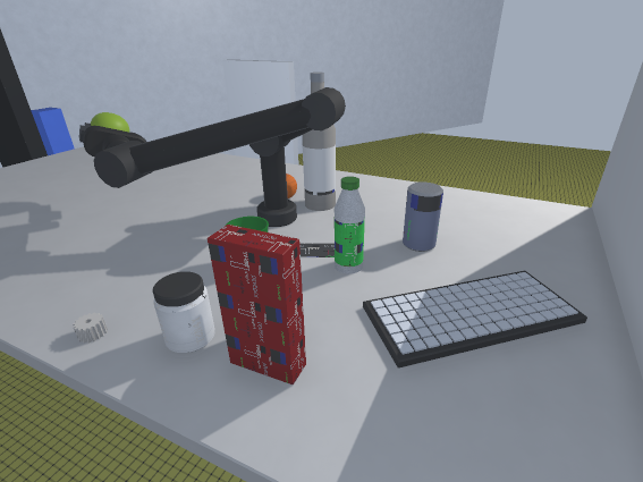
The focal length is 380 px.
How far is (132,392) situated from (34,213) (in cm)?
69.8

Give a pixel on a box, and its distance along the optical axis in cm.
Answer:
(260, 299), 42.3 cm

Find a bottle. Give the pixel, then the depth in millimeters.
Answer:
(319,161), 861 millimeters

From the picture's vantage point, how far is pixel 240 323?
1.498 ft

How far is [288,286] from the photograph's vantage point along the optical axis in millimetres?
405

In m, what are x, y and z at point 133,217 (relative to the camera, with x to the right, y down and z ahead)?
(-0.438, -0.055, 0.908)

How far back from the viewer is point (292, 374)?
46.0cm

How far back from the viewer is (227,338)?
18.95 inches

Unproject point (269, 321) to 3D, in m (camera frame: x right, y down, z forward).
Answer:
(-0.058, 0.091, 0.433)

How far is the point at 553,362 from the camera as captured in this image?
1.606ft

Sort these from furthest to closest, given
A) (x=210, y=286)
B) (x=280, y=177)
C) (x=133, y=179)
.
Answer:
(x=280, y=177), (x=133, y=179), (x=210, y=286)

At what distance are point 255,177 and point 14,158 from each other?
1.753 meters

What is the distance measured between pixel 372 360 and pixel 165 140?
524mm

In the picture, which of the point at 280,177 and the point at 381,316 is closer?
the point at 381,316

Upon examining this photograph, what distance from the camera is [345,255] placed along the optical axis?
0.664 m

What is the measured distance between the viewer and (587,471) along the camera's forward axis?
368 millimetres

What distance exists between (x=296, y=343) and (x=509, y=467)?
25.3cm

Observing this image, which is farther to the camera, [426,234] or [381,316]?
[426,234]

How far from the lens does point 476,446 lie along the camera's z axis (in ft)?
1.292

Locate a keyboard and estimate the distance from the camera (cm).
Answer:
(467, 316), 54.8 cm
